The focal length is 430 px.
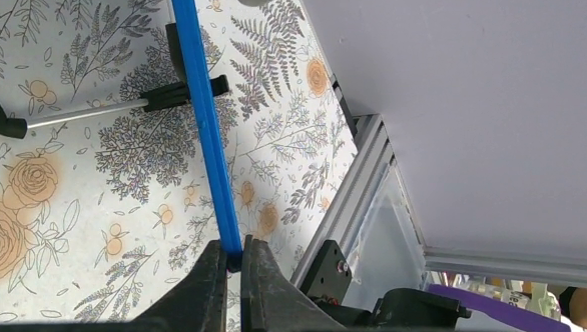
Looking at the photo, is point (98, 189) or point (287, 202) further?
point (287, 202)

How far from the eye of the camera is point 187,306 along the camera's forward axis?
0.265 ft

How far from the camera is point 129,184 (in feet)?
0.918

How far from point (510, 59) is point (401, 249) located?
0.986 feet

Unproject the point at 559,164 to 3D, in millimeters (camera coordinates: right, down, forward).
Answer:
(330, 0, 575)

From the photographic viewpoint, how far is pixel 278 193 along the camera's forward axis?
1.382ft

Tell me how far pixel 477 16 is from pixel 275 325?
50.1 centimetres

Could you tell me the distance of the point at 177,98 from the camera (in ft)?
1.004

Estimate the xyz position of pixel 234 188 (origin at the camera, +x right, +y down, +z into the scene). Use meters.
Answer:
(-0.051, 0.020, 0.367)

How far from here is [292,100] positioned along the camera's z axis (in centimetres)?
44.8

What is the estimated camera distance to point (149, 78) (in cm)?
29.9

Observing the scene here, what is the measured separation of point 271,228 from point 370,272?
0.221 metres

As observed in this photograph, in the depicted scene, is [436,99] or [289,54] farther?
[436,99]

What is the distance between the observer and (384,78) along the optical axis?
1.918ft

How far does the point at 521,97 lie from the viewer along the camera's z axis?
0.537 m

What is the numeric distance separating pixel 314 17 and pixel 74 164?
392 mm

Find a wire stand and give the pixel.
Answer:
[69, 114]

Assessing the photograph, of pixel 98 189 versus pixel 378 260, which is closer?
pixel 98 189
